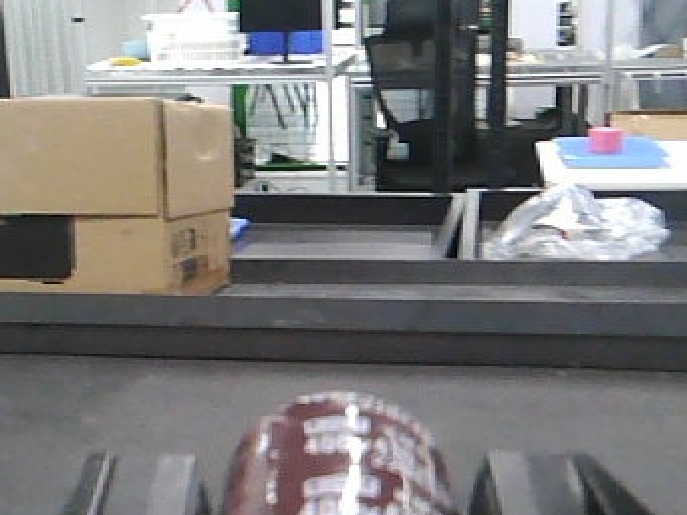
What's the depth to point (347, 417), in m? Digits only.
0.114
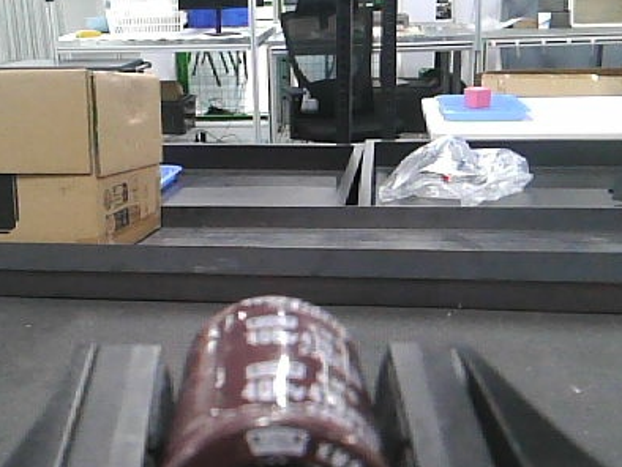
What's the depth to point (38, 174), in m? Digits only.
0.934
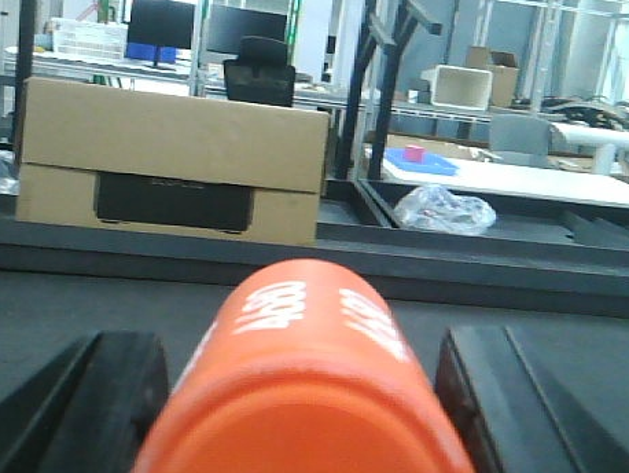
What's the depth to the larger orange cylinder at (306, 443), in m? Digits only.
0.086
